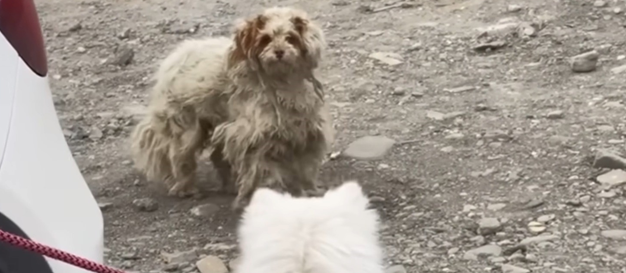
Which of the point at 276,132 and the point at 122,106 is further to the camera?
the point at 122,106

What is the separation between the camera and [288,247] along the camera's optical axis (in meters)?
2.53

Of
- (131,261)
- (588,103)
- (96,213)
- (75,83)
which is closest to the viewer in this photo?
(96,213)

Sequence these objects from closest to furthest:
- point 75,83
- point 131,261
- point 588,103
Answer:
point 131,261, point 588,103, point 75,83

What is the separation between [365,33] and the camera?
6912 millimetres

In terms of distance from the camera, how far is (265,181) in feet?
15.5

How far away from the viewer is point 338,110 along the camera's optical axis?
5798mm

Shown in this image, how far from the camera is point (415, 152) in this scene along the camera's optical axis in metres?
5.16

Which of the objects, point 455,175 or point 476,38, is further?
point 476,38

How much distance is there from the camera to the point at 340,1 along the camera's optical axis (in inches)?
297

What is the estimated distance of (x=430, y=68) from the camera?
6.22 metres

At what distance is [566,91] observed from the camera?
5.64 m

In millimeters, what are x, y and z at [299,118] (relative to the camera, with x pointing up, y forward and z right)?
(83, 4660, -65)

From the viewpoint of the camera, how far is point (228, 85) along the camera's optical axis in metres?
4.68

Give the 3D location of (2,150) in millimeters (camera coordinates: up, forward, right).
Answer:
(-30, 2109, -655)

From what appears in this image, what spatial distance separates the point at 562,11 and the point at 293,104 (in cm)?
288

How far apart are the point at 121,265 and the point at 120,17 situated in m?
3.65

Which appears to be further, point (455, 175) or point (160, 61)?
point (160, 61)

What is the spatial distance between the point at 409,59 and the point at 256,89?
6.66ft

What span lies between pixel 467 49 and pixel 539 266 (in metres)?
2.67

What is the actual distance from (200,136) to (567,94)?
212 centimetres

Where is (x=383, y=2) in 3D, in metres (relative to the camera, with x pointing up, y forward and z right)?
(1.00, 7.46, 0.53)

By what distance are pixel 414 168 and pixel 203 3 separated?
3276 millimetres
